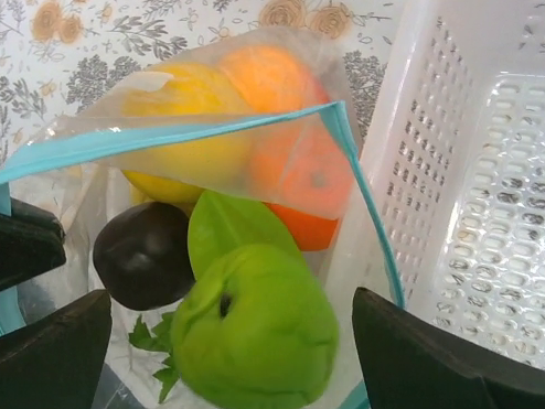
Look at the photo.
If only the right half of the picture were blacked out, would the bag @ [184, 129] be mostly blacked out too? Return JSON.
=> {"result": "no"}
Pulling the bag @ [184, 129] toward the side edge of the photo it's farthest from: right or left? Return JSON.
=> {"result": "right"}
